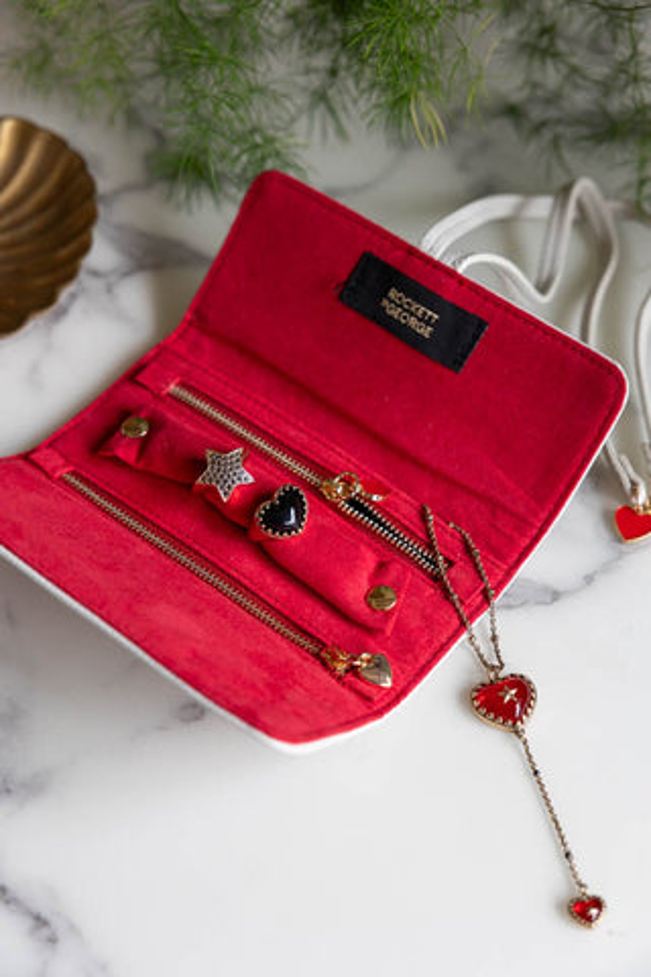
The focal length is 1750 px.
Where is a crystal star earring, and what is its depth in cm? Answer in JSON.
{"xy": [224, 473], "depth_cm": 51.0}
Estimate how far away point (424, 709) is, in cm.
51.6
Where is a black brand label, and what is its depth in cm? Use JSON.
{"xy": [411, 312], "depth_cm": 53.0}
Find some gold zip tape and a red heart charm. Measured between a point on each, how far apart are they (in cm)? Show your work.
Gold zip tape: pixel (232, 591), depth ≈ 50.5 cm
Red heart charm: pixel (505, 701), depth ≈ 51.4 cm
Offset across the image ≈ 8.6 cm
Depth offset = 51.4 − 50.5 = 0.9 cm
Straight-line distance = √(offset across the image² + depth offset²) = √(8.6² + 0.9²) = 8.6 cm
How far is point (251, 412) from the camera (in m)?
0.541
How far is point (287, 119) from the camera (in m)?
0.633
